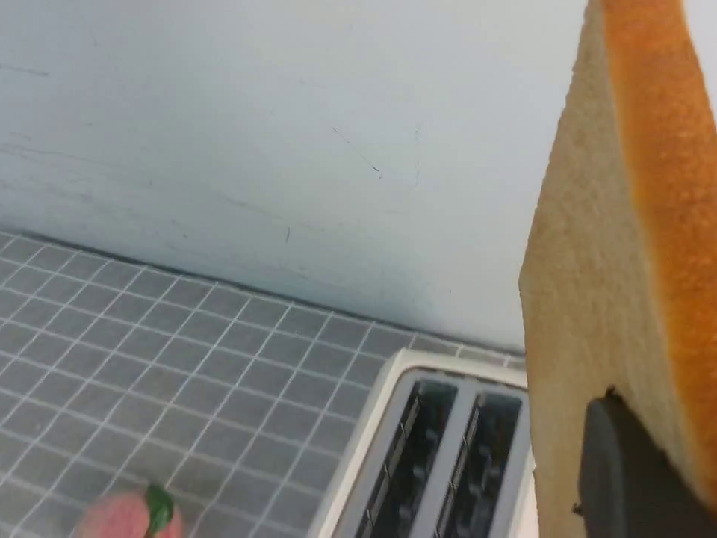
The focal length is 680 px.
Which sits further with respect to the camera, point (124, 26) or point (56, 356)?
point (56, 356)

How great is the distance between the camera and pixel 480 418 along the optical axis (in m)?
0.419

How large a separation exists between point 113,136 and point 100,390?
0.252m

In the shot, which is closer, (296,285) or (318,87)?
(318,87)

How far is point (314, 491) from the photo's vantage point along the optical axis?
0.583 m

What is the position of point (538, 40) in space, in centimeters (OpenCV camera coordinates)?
(11.0, -14.0, 41.3)

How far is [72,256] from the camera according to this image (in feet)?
2.806

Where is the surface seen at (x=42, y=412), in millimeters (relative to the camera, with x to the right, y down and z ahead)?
(-309, 141, 684)

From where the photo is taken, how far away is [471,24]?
421mm

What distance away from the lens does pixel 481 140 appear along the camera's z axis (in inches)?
19.38

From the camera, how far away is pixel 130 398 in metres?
0.683

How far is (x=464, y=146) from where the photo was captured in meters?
0.504

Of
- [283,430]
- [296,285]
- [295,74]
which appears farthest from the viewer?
[296,285]

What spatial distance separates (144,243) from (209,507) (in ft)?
1.065

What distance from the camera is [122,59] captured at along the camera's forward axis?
569 mm

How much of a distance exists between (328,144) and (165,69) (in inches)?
5.67

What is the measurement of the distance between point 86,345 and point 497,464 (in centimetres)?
51.2
